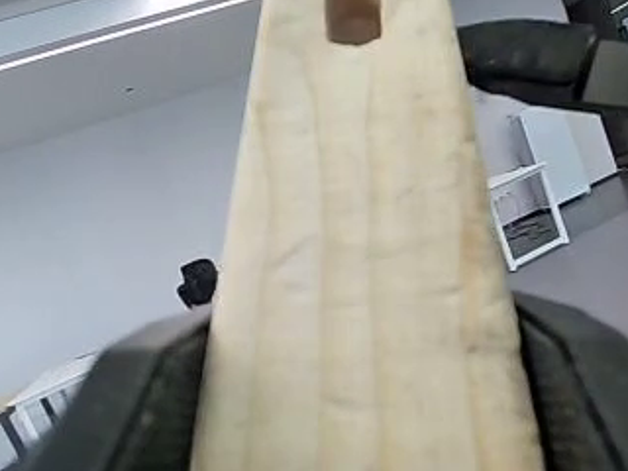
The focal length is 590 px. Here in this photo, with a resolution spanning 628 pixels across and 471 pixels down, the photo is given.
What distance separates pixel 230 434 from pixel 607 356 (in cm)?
4.5

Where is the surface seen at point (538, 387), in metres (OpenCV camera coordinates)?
(0.028, 0.019, 0.072)

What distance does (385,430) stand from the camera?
6.9 centimetres

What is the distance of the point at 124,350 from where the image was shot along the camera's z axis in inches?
2.85

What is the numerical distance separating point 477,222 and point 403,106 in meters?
0.025

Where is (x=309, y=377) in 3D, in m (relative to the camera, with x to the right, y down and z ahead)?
(-0.001, 0.018, 0.075)

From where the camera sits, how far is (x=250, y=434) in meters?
0.072

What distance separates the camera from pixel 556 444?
0.216 feet

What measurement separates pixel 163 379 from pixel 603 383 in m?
0.049

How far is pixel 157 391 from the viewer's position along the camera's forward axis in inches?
2.60

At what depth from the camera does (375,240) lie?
0.280ft

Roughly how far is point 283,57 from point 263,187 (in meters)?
0.027

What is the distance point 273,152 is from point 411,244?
28 mm

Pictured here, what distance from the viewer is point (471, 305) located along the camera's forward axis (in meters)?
0.077

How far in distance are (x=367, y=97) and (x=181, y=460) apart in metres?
0.064

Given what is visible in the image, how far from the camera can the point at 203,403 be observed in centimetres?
7.5

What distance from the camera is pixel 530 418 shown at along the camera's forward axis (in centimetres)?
6.8

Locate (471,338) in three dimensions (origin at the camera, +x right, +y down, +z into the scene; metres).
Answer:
(0.020, 0.013, 0.074)
